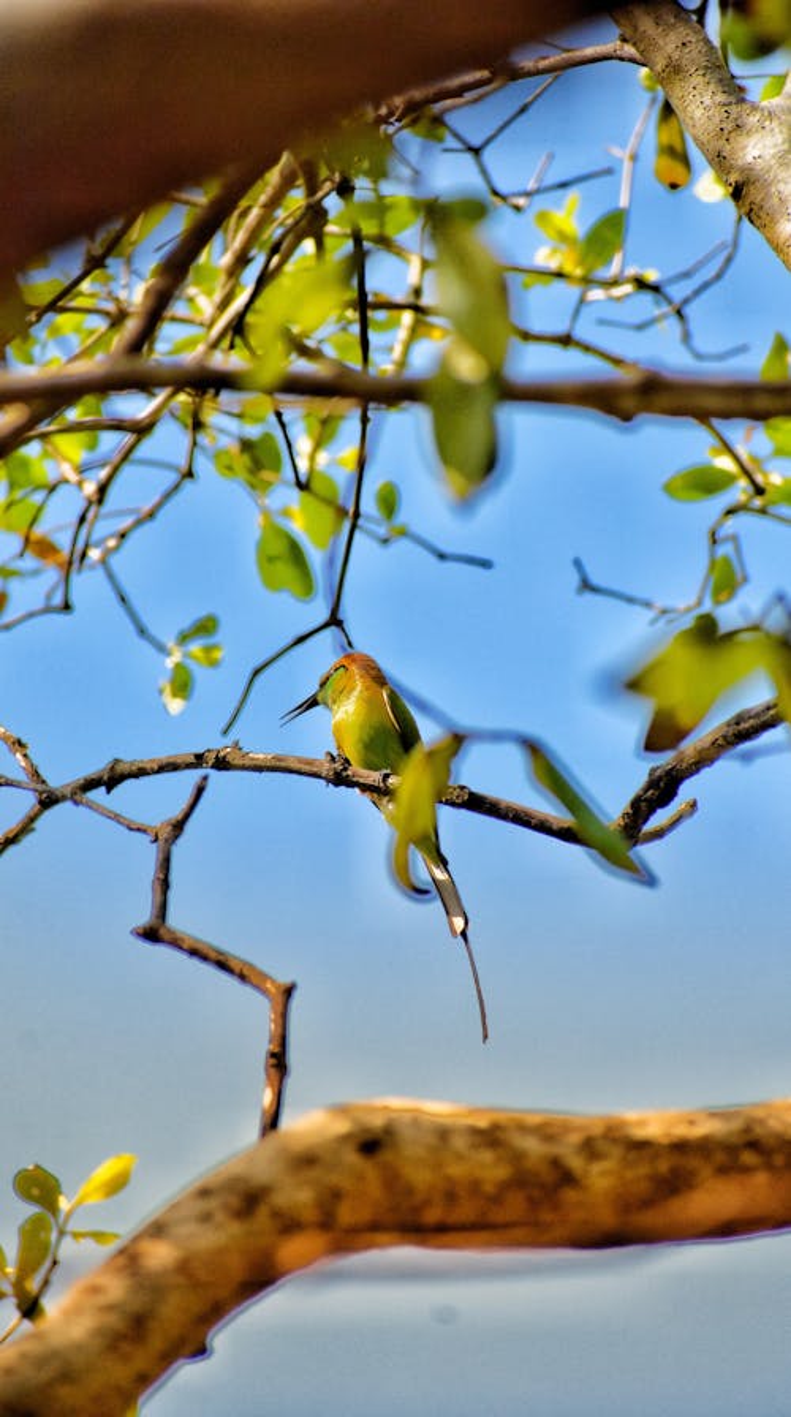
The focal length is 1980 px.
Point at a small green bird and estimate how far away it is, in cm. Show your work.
Location: (385, 751)
Endpoints: (340, 657), (486, 1036)
Apparent span = √((486 − 340)² + (1036 − 657)²) = 406 px
True span ≈ 20.5 cm
Depth = focal length × true span ÷ apparent span = 1980 × 20.5 ÷ 406 = 100.0 cm
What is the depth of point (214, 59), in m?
0.429
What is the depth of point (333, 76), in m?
0.431
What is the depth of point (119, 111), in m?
0.428
